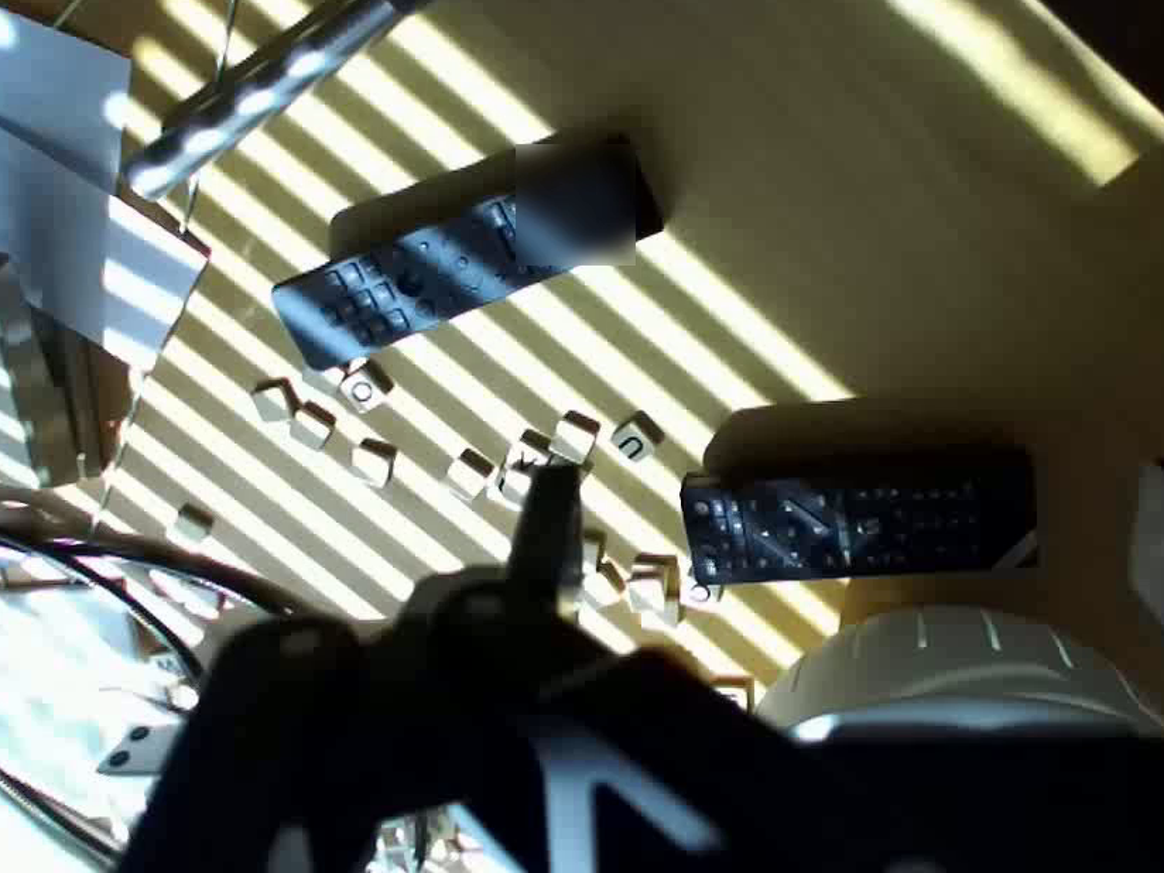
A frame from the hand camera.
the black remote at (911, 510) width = 2.1 inches
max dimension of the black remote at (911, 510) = 6.2 inches
